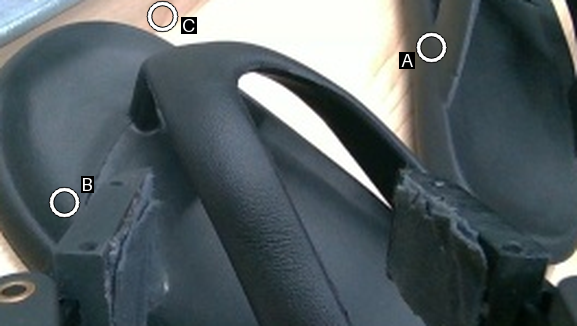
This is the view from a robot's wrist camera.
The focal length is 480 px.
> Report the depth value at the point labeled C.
Its depth is about 247 millimetres.
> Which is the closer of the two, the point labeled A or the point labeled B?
The point labeled B sits closer.
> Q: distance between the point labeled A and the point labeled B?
approx 208 millimetres
